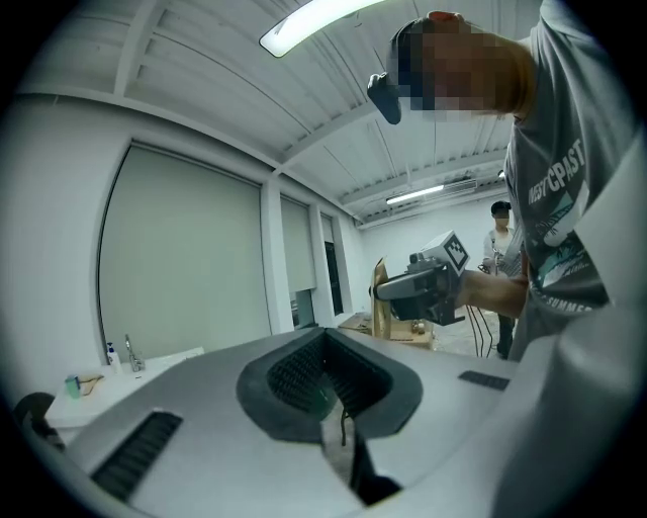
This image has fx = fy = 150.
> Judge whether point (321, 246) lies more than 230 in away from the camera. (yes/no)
No.
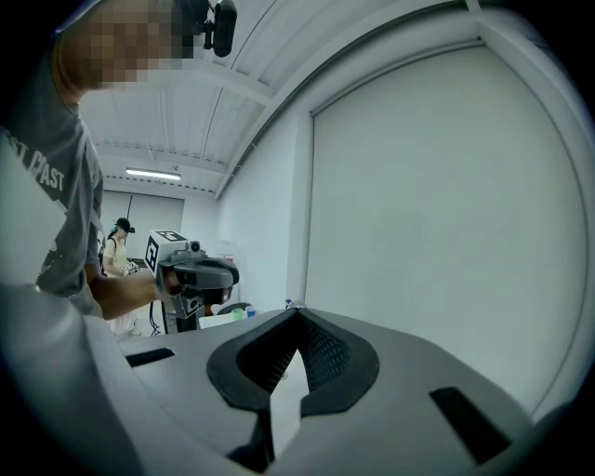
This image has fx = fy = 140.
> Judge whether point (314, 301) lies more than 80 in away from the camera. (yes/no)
No.
